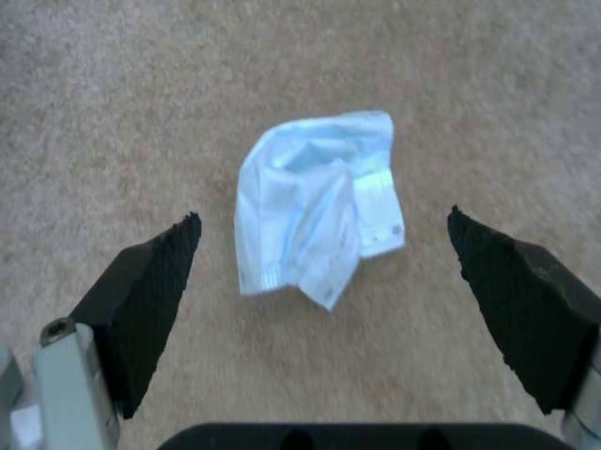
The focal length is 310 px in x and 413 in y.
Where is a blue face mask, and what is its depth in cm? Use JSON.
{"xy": [318, 210], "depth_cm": 18.3}
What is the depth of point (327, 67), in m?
0.231
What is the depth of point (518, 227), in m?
0.232
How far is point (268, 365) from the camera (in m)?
0.210
